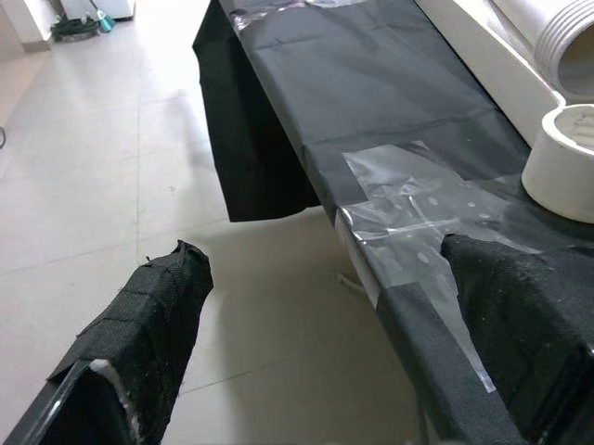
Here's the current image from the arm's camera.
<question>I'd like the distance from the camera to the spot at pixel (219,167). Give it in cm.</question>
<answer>88.5 cm</answer>
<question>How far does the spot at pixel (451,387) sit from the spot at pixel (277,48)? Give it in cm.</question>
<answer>37.0 cm</answer>
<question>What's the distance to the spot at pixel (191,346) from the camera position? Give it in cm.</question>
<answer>8.5 cm</answer>
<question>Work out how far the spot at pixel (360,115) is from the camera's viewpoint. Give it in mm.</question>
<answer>282 mm</answer>
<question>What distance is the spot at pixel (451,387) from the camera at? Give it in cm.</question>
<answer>13.0 cm</answer>
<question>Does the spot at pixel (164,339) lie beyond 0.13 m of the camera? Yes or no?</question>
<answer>No</answer>
